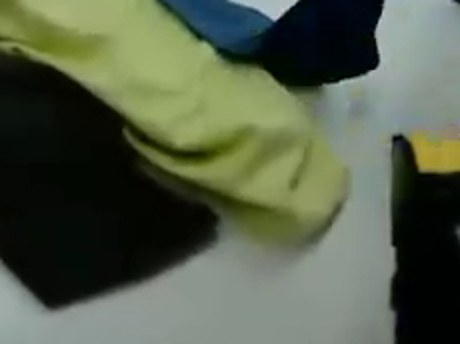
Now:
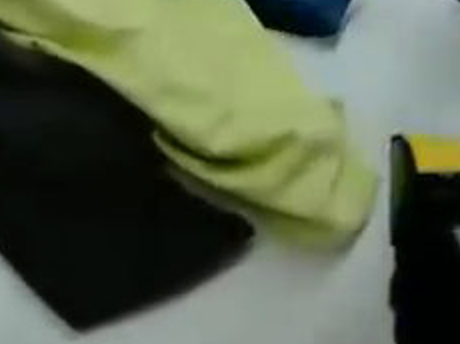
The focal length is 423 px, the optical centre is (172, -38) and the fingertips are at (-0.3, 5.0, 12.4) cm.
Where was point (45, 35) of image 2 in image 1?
[27, 41]
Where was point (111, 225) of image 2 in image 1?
[83, 212]
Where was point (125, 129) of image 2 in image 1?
[98, 126]
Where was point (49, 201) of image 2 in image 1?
[27, 191]
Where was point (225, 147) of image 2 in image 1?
[190, 140]
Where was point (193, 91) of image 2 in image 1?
[162, 90]
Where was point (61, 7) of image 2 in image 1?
[43, 16]
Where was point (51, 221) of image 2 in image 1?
[28, 209]
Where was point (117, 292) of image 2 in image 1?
[89, 275]
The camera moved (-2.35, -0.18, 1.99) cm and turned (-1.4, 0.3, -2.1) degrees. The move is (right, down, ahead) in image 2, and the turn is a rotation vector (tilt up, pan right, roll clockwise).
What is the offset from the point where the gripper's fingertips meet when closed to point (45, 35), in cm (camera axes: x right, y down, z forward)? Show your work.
In image 1: (27, 41)
Lens distortion: too large to triangulate
Depth by eye ≈ 27.2 cm
Right of the camera ≈ -8.6 cm
Down from the camera ≈ 4.9 cm
Offset = (right, down, depth) - fingertips = (-8.6, 4.9, 27.2) - (-0.3, 5.0, 12.4) = (-8.3, -0.1, 14.8) cm
Between the fingers? no
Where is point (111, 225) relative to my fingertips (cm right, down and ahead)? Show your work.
In image 1: (83, 212)
Lens distortion: too large to triangulate
Depth by eye ≈ 17.3 cm
Right of the camera ≈ -3.0 cm
Down from the camera ≈ 12.6 cm
Offset = (right, down, depth) - fingertips = (-3.0, 12.6, 17.3) - (-0.3, 5.0, 12.4) = (-2.7, 7.6, 4.9) cm
Between the fingers? no
